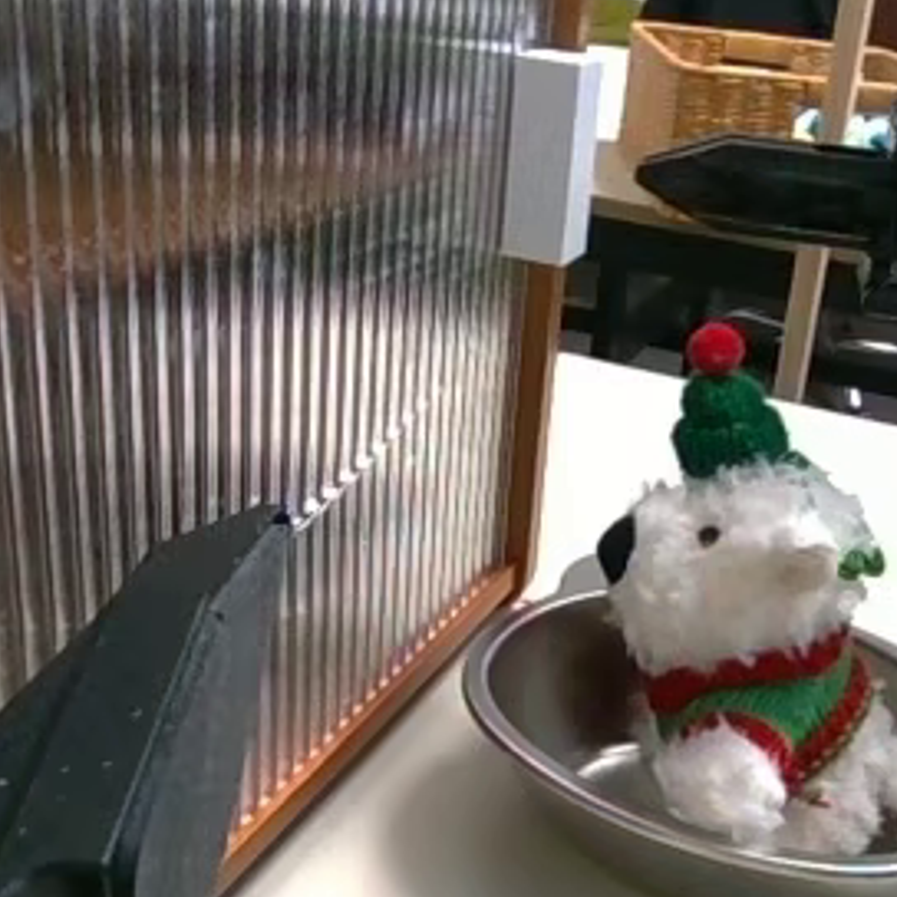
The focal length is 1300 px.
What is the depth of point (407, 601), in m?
0.397
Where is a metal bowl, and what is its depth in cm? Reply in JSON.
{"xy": [549, 671], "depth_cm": 40.7}
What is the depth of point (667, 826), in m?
0.330
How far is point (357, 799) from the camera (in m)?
0.381
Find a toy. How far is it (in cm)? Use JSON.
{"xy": [740, 568], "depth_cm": 33.3}
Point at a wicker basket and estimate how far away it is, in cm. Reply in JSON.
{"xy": [694, 77], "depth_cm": 110.2}
